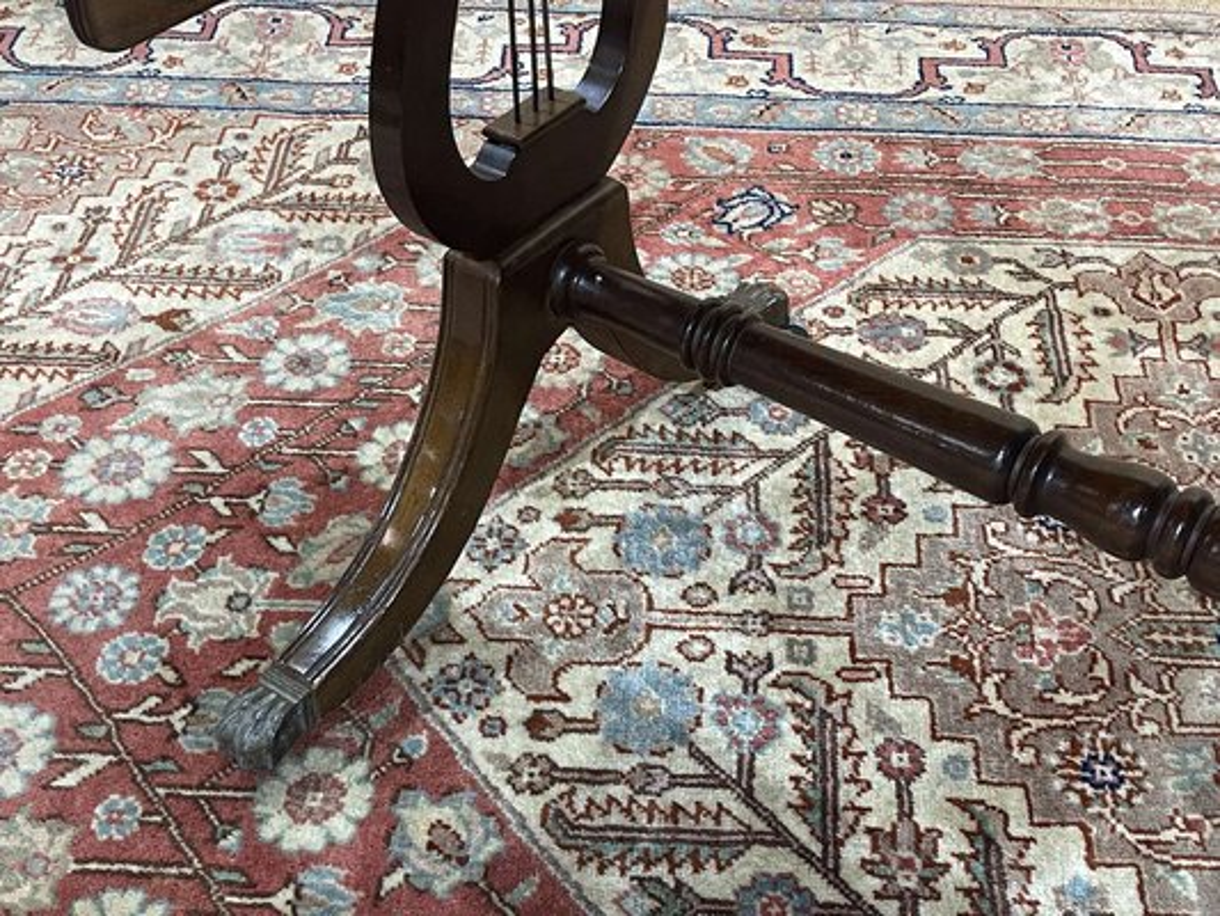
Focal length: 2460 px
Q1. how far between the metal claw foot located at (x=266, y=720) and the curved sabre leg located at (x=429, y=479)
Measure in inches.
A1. 5.8 in

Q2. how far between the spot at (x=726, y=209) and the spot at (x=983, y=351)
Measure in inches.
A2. 8.5 in

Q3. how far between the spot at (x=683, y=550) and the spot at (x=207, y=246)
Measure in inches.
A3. 16.6 in

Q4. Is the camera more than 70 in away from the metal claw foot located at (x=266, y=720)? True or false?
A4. False

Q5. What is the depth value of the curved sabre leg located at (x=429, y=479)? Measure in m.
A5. 1.234 m

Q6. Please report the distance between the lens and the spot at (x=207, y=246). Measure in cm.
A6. 155.1 cm

